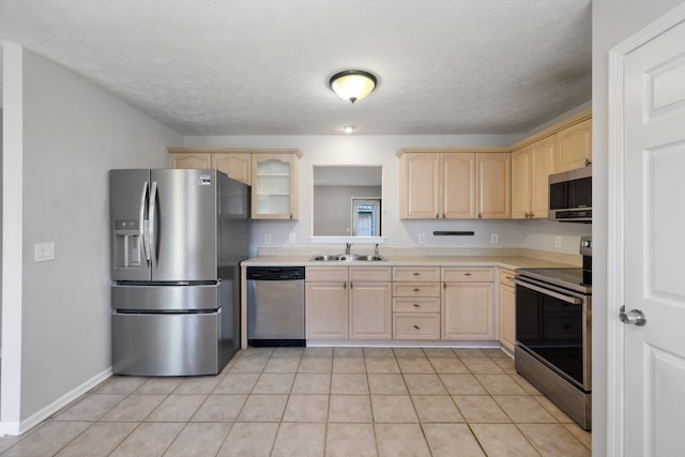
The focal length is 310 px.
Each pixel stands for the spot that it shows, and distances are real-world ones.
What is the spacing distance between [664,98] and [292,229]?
3269 millimetres

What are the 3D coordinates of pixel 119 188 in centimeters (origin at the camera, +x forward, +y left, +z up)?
(255, 184, 33)

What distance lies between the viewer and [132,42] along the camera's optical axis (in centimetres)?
190

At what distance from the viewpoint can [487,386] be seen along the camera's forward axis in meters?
2.45

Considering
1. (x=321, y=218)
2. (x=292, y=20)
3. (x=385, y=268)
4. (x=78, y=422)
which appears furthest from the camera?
(x=321, y=218)

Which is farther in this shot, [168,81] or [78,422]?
[168,81]

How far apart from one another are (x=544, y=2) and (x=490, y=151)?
202 centimetres

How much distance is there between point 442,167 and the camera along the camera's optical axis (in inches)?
136

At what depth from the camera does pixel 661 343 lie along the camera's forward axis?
1.21 meters

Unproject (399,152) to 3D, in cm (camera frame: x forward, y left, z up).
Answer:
(363, -67, 89)

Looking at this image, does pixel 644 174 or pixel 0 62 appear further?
pixel 0 62

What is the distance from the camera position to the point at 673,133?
1.16m

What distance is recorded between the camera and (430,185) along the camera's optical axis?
3482 millimetres

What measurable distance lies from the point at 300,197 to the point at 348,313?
1.53m

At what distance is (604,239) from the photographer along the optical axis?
1470 mm

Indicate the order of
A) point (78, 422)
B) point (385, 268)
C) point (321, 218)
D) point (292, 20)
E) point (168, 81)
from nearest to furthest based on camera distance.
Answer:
point (292, 20) < point (78, 422) < point (168, 81) < point (385, 268) < point (321, 218)

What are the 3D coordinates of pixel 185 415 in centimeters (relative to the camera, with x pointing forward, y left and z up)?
(209, 106, -126)

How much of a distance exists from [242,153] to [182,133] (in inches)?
33.1

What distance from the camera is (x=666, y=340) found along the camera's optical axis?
3.93ft

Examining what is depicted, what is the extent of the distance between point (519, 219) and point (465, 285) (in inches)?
50.1

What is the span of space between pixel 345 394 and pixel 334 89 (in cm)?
231

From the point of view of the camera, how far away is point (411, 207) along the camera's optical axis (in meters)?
3.51

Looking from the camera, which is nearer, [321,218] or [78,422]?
[78,422]
